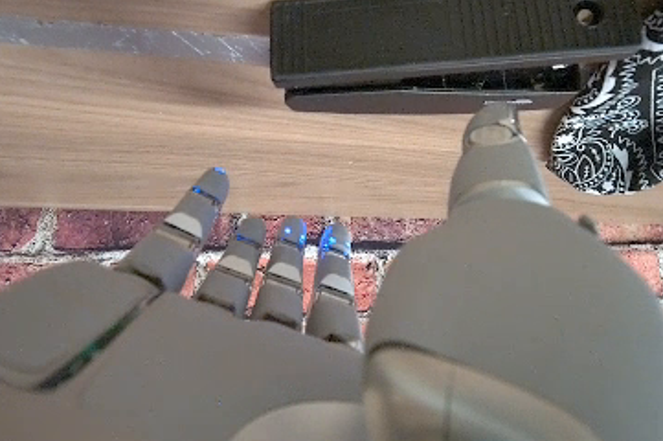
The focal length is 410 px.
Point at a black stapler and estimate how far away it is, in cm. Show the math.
Position in the image: (452, 39)
Edges: (270, 64), (641, 31)
Size in the image = sqrt((641 - 270)^2 + (64 - 31)^2) = 372 px
Real size: about 15.5 cm
Depth = focal length * real size / size in the image = 410 * 15.5 / 372 = 17.1 cm
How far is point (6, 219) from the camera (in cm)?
41.3
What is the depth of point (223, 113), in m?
0.269
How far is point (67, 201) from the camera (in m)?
0.407
